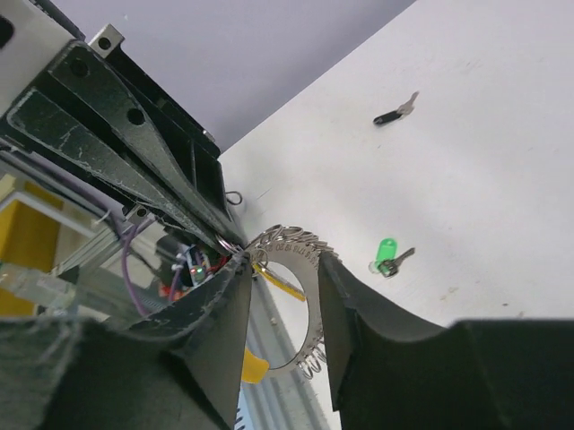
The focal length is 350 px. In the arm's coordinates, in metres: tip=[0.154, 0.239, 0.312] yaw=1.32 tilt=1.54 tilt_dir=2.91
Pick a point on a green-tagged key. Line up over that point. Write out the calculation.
Green-tagged key: at (387, 246)
Spot straight below the gripper: (429, 389)
Gap right in the picture: about -0.012 m
Gap up in the picture: about 0.175 m
Picture right, in the arm's axes = (cos(yaw), sin(yaw)) = (cos(1.32), sin(1.32)) = (0.248, 0.969)
Picture up, in the arm's axes = (-sin(yaw), cos(yaw)) = (-0.969, 0.248)
Move = gap right * picture right + gap up * picture up = -0.012 * (0.248, 0.969) + 0.175 * (-0.969, 0.248) = (-0.173, 0.032) m
Goal = tip + move = (0.154, 0.239) + (-0.173, 0.032) = (-0.019, 0.271) m
Distance to move = sqrt((-0.173)^2 + 0.032^2) = 0.176 m
Lined up to begin with (within 0.02 m)? 0.176 >= 0.02, so no
